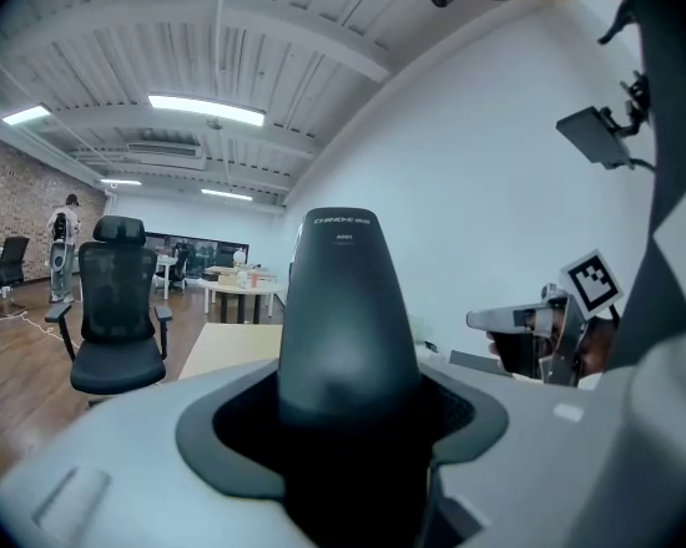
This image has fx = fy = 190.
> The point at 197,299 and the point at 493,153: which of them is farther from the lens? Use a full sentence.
In this photo, of the point at 197,299 and the point at 493,153, the more distant one is the point at 197,299.
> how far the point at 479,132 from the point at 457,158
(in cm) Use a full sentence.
Between the point at 479,132 and the point at 457,158, the distance is 17.4 cm.
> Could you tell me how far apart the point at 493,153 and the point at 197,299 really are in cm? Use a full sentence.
The segment joining the point at 493,153 and the point at 197,299 has a length of 458.4 cm.
